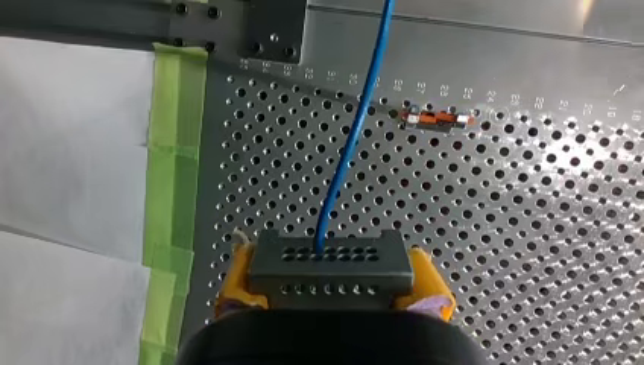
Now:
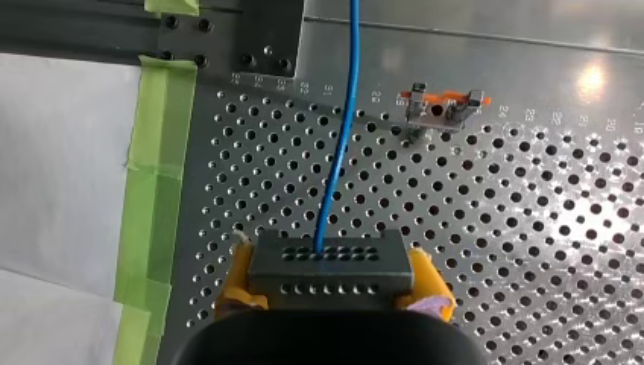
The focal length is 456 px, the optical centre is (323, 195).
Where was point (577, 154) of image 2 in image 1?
[556, 135]
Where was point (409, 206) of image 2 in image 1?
[404, 181]
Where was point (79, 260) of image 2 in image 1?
[109, 231]
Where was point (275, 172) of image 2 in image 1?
[283, 152]
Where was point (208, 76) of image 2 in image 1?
[218, 62]
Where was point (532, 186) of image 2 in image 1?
[514, 164]
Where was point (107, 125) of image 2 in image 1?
[125, 108]
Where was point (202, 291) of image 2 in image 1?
[221, 256]
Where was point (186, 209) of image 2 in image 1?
[203, 185]
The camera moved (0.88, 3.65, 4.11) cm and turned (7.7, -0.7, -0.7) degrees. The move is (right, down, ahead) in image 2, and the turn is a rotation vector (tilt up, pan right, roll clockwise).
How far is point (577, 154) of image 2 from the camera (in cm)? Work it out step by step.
Match in image 1: (556, 135)
Lens distortion: small
With the camera's turn undone = (556, 135) rotated by (-7.7, 0.7, 0.7) degrees = (561, 199)
Parallax in y = 199 − 154 = 45 px
Pixels from centre = 199 − 195 = 4 px
Depth = (focal length × move down − pixels from centre × move ahead) ÷ parallax = (456 × 3.65 − 4 × 4.11) ÷ 45 = (1664.4 − 16.44) ÷ 45 = 1647.96 ÷ 45 = 36.6 cm
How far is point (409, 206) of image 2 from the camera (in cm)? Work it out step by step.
Match in image 1: (404, 181)
Lens distortion: small
With the camera's turn undone = (404, 181) rotated by (-7.7, 0.7, 0.7) degrees = (410, 244)
Parallax in y = 244 − 206 = 38 px
Pixels from centre = 244 − 195 = 49 px
Depth = (focal length × move down − pixels from centre × move ahead) ÷ parallax = (456 × 3.65 − 49 × 4.11) ÷ 38 = (1664.4 − 201.39) ÷ 38 = 1463.01 ÷ 38 = 38.5 cm
